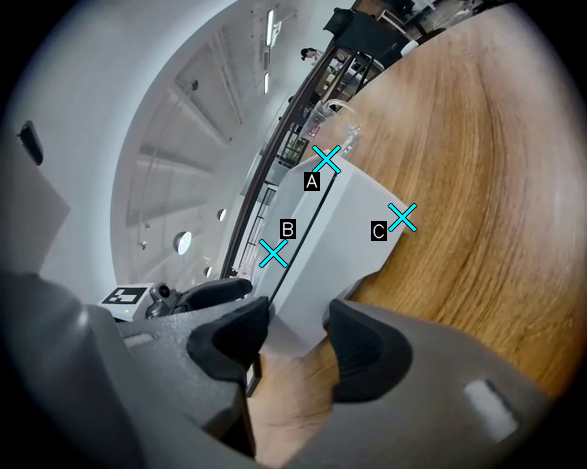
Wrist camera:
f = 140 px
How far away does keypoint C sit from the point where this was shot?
Estimated at 3.4 inches.
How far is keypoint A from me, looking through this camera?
Estimated at 3.2 inches.
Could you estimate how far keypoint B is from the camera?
3.7 inches, roughly.
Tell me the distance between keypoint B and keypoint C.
Roughly 3.8 inches in a straight line.
